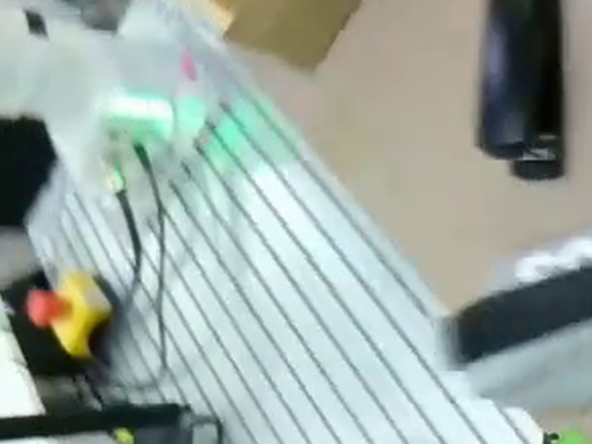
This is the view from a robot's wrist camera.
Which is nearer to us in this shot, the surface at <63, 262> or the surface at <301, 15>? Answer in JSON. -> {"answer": "surface at <301, 15>"}
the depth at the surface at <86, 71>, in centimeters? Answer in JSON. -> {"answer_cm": 76.9}
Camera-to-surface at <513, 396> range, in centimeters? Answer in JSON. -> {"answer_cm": 33.3}
